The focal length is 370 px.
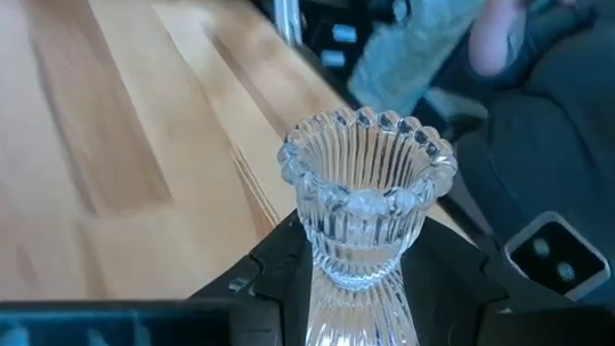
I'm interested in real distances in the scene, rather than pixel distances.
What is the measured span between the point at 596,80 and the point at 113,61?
23.81 inches

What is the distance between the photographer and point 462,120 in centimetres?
81.4

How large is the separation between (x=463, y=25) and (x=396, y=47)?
49.2cm

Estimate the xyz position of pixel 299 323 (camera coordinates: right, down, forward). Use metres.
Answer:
(-0.002, 0.032, 0.079)

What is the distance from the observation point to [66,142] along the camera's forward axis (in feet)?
0.631

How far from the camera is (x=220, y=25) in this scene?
37.4 cm

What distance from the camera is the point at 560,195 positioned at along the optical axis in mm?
465

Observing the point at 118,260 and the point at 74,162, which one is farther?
the point at 74,162

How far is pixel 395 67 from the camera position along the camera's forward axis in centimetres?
236.6

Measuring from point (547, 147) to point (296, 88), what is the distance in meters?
0.389

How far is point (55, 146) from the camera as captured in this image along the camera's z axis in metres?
0.187

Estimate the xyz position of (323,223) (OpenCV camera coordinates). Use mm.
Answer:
(4, 11, 81)

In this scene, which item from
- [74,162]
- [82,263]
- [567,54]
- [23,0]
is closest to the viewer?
[82,263]

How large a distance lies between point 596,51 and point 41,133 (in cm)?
67.3

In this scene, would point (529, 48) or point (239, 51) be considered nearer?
point (239, 51)

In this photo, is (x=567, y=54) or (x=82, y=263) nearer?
(x=82, y=263)

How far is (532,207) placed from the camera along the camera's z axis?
0.480 metres

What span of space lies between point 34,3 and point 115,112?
0.442 feet

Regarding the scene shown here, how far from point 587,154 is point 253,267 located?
0.554 metres

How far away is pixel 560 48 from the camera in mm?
582

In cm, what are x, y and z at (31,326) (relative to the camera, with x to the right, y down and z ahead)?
(-2.6, 1.5, 3.6)

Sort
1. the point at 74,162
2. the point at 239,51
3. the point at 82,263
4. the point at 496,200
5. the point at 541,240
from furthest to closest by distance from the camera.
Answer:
the point at 496,200 → the point at 239,51 → the point at 541,240 → the point at 74,162 → the point at 82,263

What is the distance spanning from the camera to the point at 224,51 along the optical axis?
33.3 cm
